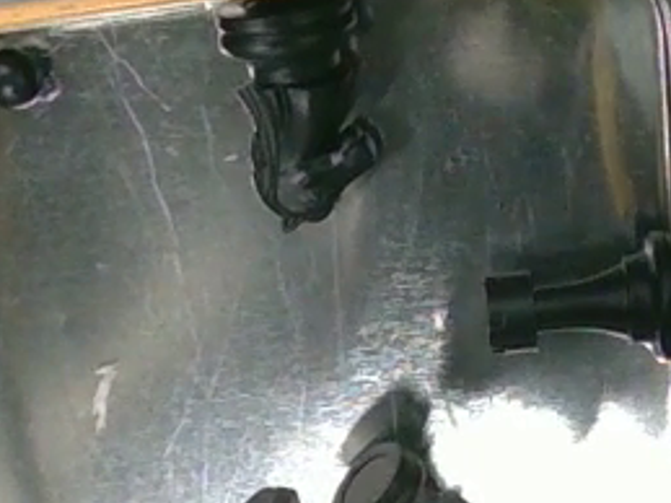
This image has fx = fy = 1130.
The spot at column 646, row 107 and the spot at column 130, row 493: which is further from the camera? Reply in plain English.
The spot at column 130, row 493.
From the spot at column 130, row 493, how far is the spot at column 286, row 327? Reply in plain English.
0.038 m or so.
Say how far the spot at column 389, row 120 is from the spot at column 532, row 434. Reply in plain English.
Around 0.051 m, point to point.
